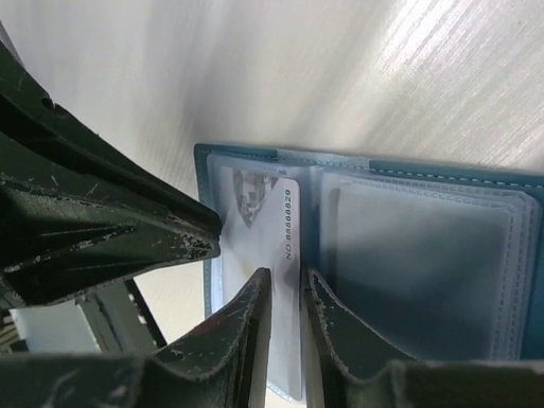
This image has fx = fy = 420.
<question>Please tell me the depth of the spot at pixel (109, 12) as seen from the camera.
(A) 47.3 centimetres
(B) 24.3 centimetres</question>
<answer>B</answer>
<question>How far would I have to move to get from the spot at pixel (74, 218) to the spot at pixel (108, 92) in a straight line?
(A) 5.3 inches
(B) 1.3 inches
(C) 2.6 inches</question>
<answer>A</answer>
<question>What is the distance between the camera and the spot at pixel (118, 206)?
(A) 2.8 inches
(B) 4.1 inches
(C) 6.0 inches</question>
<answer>C</answer>
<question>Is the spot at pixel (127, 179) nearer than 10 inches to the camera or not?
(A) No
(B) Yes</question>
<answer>B</answer>
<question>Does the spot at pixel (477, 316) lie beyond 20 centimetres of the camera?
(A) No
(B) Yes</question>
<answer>A</answer>
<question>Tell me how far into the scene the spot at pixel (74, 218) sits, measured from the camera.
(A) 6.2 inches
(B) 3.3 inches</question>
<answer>A</answer>
